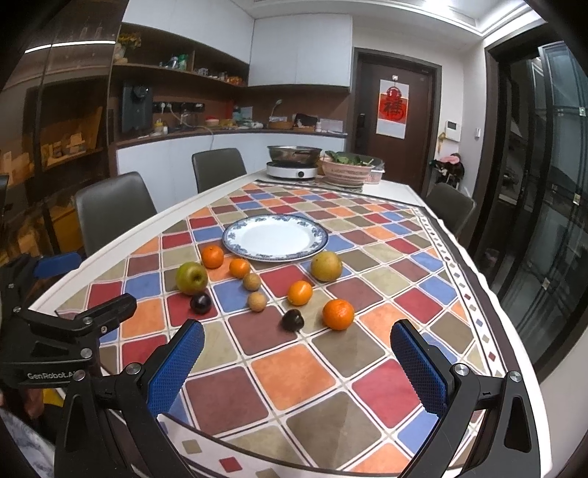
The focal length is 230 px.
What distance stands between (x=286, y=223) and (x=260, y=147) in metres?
1.869

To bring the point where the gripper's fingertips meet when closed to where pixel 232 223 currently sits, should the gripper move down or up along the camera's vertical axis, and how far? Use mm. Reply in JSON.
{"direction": "up", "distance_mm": 109}

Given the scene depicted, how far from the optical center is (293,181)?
0.983 meters

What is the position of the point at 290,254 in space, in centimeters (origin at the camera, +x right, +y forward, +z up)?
(-1.3, 40.6, -0.2)

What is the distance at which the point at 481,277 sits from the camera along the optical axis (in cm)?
38.5

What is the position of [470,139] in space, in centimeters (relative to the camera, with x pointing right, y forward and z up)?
(165.9, 148.4, 108.8)

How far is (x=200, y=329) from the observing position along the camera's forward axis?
0.343 ft

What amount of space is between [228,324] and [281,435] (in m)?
0.154

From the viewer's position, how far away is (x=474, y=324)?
271mm

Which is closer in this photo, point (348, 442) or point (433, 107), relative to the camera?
point (348, 442)

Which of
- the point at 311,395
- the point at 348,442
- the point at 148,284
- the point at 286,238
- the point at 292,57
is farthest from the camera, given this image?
the point at 292,57

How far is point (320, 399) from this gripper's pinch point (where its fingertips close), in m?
0.123

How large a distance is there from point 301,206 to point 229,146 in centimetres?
133.8

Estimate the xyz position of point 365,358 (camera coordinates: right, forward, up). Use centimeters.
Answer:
(7.8, 23.3, -12.1)

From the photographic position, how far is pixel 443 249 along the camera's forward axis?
498mm

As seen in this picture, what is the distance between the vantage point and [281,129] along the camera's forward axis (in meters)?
2.006

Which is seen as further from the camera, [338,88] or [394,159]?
[394,159]

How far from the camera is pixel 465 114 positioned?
1.518 metres

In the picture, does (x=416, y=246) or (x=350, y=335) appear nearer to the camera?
(x=350, y=335)

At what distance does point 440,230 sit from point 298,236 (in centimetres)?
46.4

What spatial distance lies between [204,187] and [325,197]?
589mm

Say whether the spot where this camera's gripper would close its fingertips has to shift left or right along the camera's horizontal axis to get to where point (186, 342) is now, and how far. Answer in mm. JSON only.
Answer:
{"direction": "left", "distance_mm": 51}

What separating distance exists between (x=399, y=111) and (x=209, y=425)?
2763mm

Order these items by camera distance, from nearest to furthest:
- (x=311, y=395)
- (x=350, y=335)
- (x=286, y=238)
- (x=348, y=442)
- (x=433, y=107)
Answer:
(x=348, y=442) → (x=311, y=395) → (x=350, y=335) → (x=286, y=238) → (x=433, y=107)

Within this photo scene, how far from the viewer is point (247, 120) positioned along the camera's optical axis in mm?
2214

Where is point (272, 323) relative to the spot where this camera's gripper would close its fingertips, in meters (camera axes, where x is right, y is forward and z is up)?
(-0.032, 0.146, -0.052)

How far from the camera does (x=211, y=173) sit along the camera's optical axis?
1022mm
